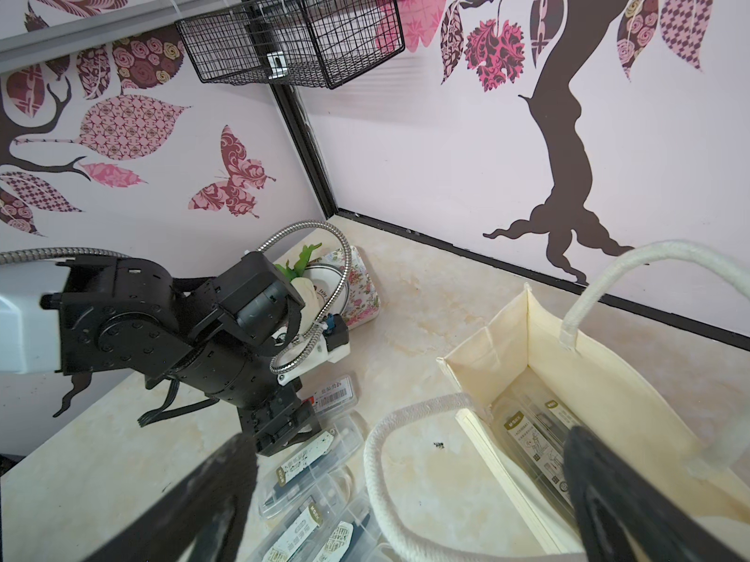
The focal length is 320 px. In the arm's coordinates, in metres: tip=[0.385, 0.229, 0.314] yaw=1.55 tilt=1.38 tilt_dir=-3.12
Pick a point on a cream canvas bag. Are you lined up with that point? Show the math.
Cream canvas bag: pixel (603, 371)
Where the gripper would land if lowered vertically: below the image
Offset right in the image ≈ 0.136 m
Offset up in the image ≈ 0.124 m
Image right, in the arm's axes = (cos(yaw), sin(yaw)) = (cos(1.55), sin(1.55)) = (0.021, 1.000)
Image up, in the arm's axes = (-sin(yaw), cos(yaw)) = (-1.000, 0.021)
Move = offset right × image right + offset up × image up = 0.136 × (0.021, 1.000) + 0.124 × (-1.000, 0.021) = (-0.121, 0.139) m
New position = tip + move = (0.385, 0.229) + (-0.121, 0.139) = (0.264, 0.368) m
Distance to move = √((-0.121)² + 0.139²) = 0.184 m
Lined up (within 0.02 m)? 0.184 ≥ 0.02, so no
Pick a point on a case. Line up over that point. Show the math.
Case: pixel (536, 427)
Where the gripper would land if lowered vertically: below the image
Offset right in the image ≈ 0.086 m
Offset up in the image ≈ 0.128 m
Image right, in the arm's axes = (cos(yaw), sin(yaw)) = (cos(1.55), sin(1.55)) = (0.021, 1.000)
Image up, in the arm's axes = (-sin(yaw), cos(yaw)) = (-1.000, 0.021)
Move = offset right × image right + offset up × image up = 0.086 × (0.021, 1.000) + 0.128 × (-1.000, 0.021) = (-0.126, 0.089) m
New position = tip + move = (0.385, 0.229) + (-0.126, 0.089) = (0.259, 0.318) m
Distance to move = √((-0.126)² + 0.089²) = 0.154 m
Already lined up (within 0.02 m)? 0.154 ≥ 0.02, so no
